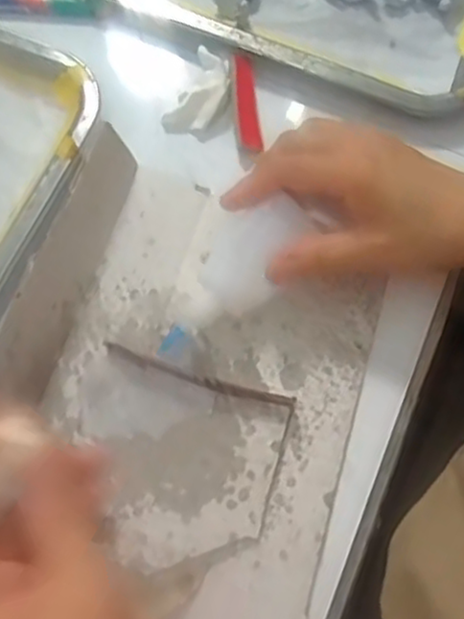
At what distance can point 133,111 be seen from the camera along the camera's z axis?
1.434ft

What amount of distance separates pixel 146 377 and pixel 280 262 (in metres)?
0.092

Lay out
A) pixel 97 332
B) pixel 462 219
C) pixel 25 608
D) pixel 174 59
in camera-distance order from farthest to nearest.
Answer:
pixel 174 59 → pixel 97 332 → pixel 462 219 → pixel 25 608

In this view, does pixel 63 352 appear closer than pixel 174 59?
Yes

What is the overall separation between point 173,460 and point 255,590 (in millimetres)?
71

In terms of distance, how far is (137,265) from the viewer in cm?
39.7

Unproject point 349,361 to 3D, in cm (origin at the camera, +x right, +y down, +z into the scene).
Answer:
(6.2, 2.7, 38.4)

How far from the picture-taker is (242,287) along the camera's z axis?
368 mm

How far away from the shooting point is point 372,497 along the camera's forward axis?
375mm

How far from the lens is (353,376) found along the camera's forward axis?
38.2 cm

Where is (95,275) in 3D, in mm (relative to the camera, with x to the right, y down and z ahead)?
(-74, -19, 390)

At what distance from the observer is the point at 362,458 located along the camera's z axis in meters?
0.378

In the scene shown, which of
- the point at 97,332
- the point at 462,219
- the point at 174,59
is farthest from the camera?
the point at 174,59

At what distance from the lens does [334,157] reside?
35.1 centimetres

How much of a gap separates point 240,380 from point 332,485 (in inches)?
2.70

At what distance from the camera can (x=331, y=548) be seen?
0.360 meters

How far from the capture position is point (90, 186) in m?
0.368

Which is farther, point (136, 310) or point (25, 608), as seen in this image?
point (136, 310)

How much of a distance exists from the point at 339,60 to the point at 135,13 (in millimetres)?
134

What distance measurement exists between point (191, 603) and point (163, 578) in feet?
0.056

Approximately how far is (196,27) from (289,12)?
0.065 metres

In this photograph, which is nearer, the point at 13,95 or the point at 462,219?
the point at 462,219

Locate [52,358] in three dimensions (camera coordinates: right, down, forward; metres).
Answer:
(-0.091, 0.024, 0.367)
